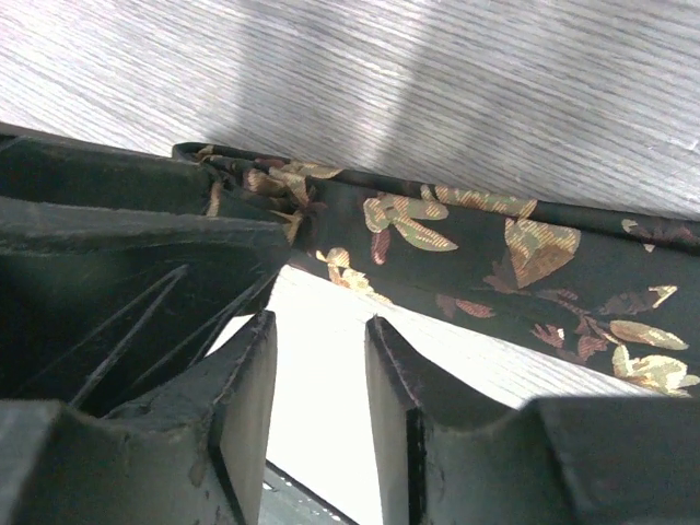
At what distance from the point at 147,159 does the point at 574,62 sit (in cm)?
12.7

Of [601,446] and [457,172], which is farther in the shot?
[457,172]

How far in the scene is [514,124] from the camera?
0.14 meters

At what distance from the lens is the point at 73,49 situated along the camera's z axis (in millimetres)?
211

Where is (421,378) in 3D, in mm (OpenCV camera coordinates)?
(14, 22, 91)

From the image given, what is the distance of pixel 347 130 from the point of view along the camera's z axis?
0.555 ft

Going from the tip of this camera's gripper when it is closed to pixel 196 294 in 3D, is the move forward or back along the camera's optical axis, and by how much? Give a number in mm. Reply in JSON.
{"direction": "back", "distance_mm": 30}

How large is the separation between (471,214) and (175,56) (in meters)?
0.13

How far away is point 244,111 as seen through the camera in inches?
7.26

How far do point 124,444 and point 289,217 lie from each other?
5.43 inches

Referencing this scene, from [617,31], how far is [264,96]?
0.376 ft

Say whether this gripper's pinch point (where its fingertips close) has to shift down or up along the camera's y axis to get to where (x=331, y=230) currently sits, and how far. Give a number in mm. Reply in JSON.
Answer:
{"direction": "up", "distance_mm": 32}

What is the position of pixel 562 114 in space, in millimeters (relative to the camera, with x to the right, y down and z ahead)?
(61, -43, 138)

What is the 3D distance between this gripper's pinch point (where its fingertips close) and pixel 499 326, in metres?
0.07

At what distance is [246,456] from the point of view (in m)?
0.10

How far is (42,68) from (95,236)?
195 mm

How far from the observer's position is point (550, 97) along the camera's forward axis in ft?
0.45

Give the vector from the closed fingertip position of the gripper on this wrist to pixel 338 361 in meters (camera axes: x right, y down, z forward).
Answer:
(0.004, 0.026, 0.069)

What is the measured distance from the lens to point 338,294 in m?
0.20

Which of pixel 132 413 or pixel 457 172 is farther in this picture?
pixel 457 172

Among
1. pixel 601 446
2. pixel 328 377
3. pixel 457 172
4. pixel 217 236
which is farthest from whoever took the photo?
pixel 328 377

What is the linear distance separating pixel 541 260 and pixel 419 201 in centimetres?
4.1

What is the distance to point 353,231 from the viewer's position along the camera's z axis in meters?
0.17

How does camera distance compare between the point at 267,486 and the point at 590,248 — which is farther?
the point at 267,486

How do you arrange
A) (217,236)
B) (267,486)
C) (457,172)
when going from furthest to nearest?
(267,486) → (457,172) → (217,236)

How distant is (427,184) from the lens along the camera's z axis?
0.16 meters

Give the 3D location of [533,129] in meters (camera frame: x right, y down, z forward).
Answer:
(0.054, -0.040, 0.143)
